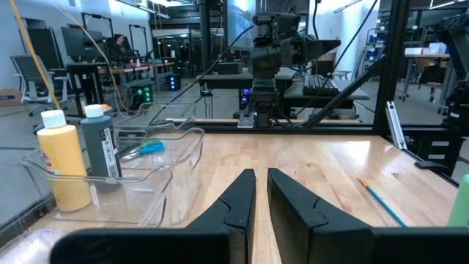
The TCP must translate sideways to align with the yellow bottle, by 11.0 inches to the left.
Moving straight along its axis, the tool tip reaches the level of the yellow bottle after 9.2 inches.
